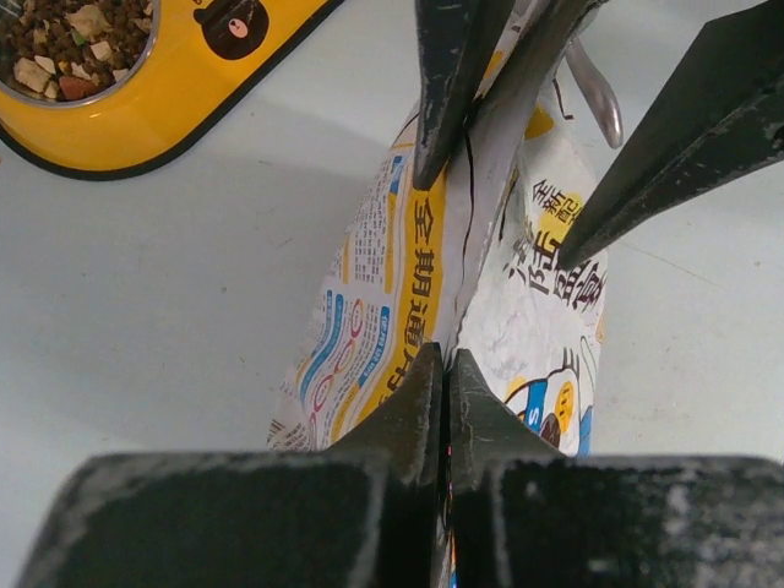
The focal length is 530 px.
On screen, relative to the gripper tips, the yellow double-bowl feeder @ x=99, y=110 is higher.
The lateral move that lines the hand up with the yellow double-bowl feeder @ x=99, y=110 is 25cm left.
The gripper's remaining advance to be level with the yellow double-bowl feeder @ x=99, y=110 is 26cm.
